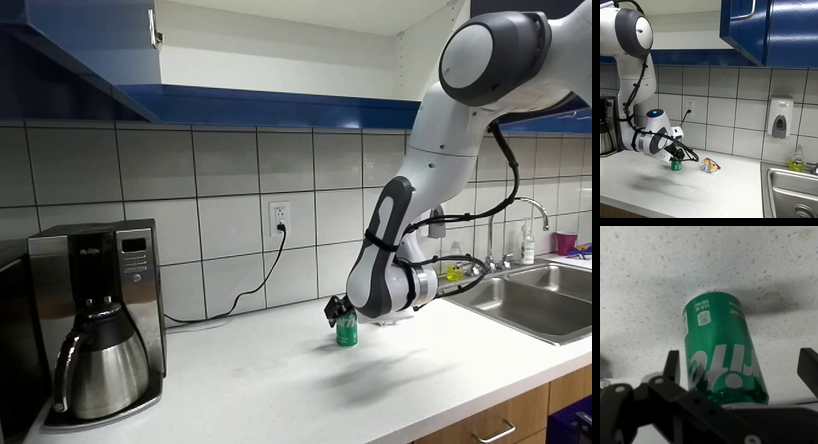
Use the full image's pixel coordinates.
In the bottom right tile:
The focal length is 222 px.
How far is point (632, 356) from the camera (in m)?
0.265
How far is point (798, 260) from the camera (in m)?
0.177
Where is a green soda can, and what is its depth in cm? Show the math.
Position in the image: (719, 338)
Endpoints: (686, 363), (753, 343)
Span in pixels = sqrt((753 - 686)**2 + (363 - 343)**2) = 70 px
Actual span ~ 5.4 cm
Depth = focal length * actual span / span in pixels = 222 * 5.4 / 70 = 17.1 cm
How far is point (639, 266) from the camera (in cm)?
16.6
